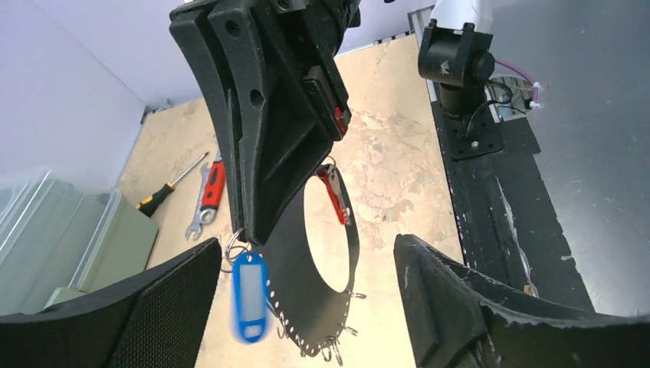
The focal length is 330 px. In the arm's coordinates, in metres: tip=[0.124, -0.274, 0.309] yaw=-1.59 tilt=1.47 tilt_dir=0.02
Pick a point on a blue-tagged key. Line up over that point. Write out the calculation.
Blue-tagged key: at (249, 306)
Spot straight below the gripper: (417, 349)
Gap right in the picture ≈ -0.053 m
Gap up in the picture ≈ -0.014 m (measured parallel to the ground, though from here the point appears above the landing spot)
Picture right, in the arm's axes = (cos(yaw), sin(yaw)) = (cos(-1.59), sin(-1.59)) = (-0.019, -1.000)
Picture up, in the arm's axes = (-sin(yaw), cos(yaw)) = (1.000, -0.019)
Move = gap right * picture right + gap up * picture up = -0.053 * (-0.019, -1.000) + (-0.014) * (1.000, -0.019) = (-0.013, 0.053) m
Goal = tip + move = (0.124, -0.274) + (-0.013, 0.053) = (0.111, -0.221) m
Distance to move = sqrt((-0.013)^2 + 0.053^2) = 0.055 m
Already lined up (within 0.02 m)? 0.055 >= 0.02, so no
